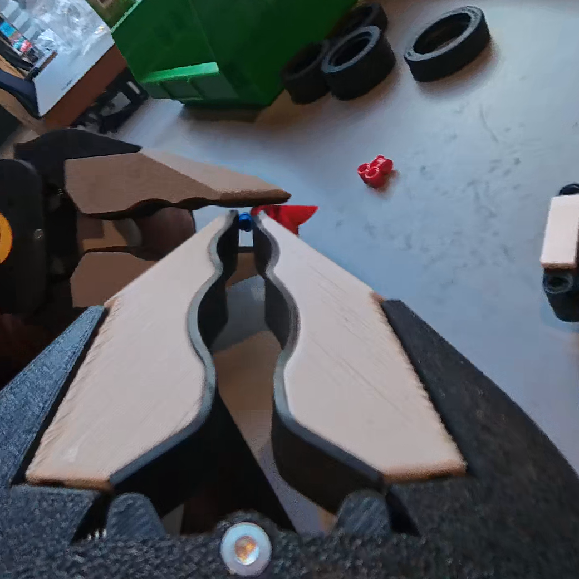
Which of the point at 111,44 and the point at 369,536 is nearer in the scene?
the point at 369,536

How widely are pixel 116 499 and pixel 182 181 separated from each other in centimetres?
13.1

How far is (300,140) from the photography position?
0.987ft

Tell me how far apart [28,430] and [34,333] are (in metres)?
0.278

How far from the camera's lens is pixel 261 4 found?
317 millimetres

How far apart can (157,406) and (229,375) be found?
14.5 centimetres

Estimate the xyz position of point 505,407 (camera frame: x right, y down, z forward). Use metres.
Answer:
(0.035, 0.019, 0.079)

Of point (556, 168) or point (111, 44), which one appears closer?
point (556, 168)

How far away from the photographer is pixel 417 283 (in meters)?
0.185

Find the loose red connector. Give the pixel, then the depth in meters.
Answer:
[374,173], 0.230 meters

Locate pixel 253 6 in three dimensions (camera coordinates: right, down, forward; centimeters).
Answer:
(-2.8, -20.6, 31.3)

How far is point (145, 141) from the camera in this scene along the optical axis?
509mm

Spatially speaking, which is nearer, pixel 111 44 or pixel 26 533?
pixel 26 533

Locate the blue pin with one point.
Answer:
[243, 220]

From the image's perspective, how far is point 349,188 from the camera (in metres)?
0.243

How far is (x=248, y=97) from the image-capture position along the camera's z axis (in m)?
0.357

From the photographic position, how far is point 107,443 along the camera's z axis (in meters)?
0.067

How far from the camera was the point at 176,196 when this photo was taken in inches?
6.73

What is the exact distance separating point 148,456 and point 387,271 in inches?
5.85
